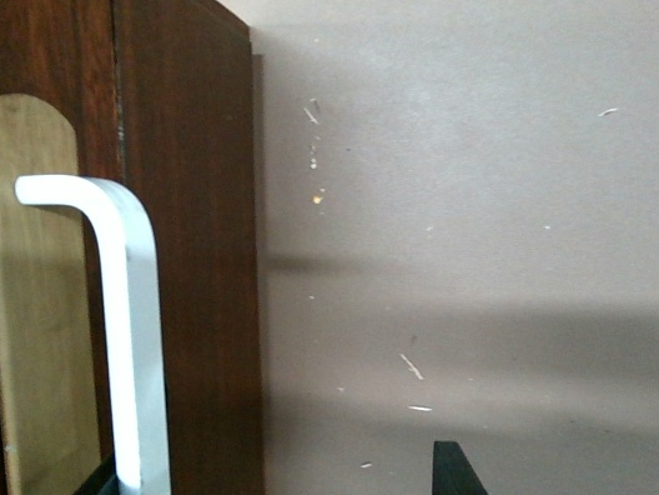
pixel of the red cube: Not in view
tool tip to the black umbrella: Not found
